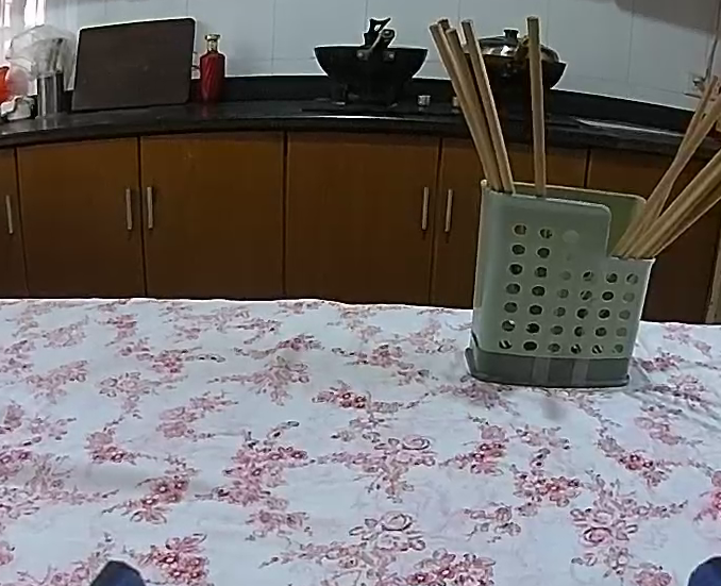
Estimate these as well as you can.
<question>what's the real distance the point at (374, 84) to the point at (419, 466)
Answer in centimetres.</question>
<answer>Approximately 149.9 cm.</answer>
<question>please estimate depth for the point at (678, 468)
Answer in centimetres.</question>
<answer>Approximately 36.4 cm.</answer>
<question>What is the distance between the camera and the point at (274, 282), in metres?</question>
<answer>Approximately 1.676 m.</answer>
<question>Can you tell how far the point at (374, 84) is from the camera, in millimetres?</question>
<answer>Approximately 1709 mm.</answer>
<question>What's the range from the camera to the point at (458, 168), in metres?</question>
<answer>Approximately 1.576 m.</answer>
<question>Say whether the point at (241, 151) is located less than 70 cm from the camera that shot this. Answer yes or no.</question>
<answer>No.</answer>
